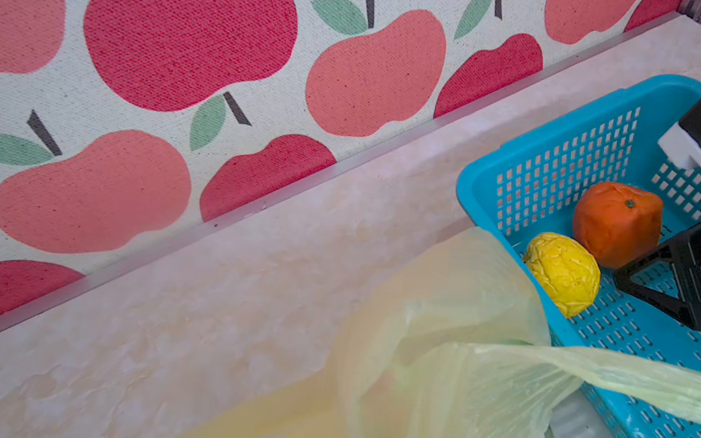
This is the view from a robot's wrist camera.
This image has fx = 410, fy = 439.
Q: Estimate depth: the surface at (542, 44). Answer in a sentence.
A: The surface at (542, 44) has a depth from the camera of 57.6 cm.
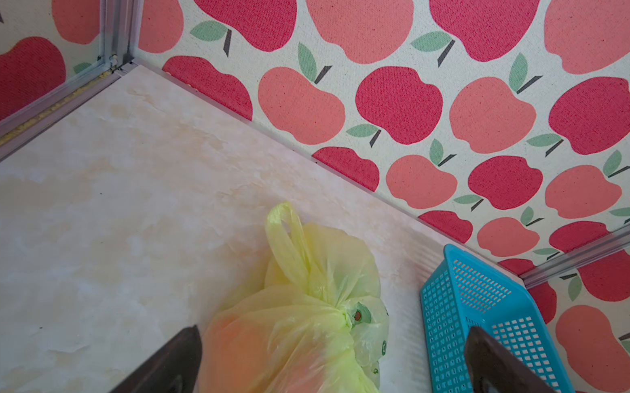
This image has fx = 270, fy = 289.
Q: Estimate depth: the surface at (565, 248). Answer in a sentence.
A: The surface at (565, 248) has a depth from the camera of 75.9 cm.
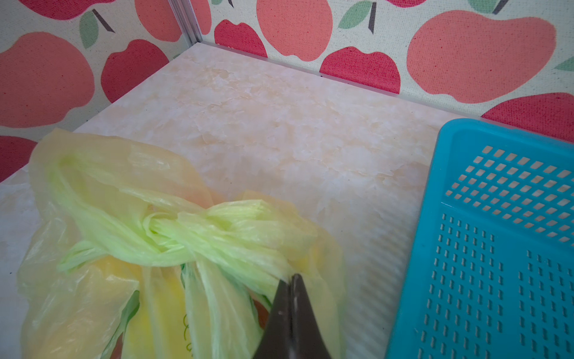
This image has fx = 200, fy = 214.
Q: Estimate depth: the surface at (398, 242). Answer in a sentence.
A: The surface at (398, 242) has a depth from the camera of 25.6 cm.
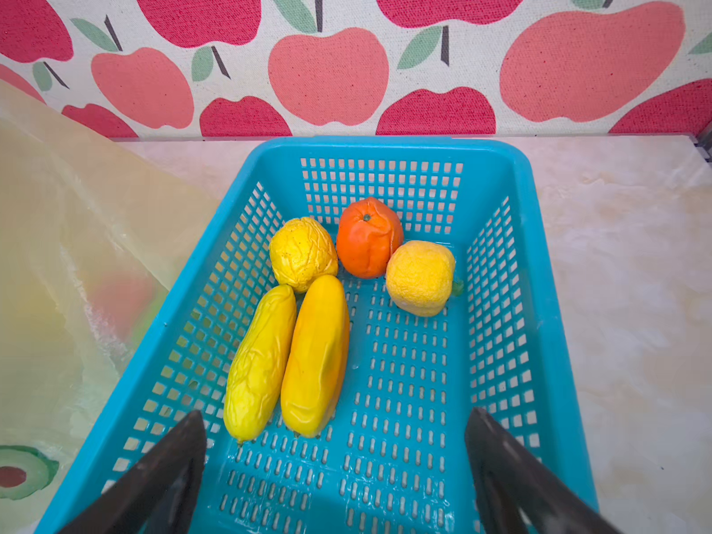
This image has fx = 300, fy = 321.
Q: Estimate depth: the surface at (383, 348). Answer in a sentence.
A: The surface at (383, 348) has a depth from the camera of 29.0 cm.
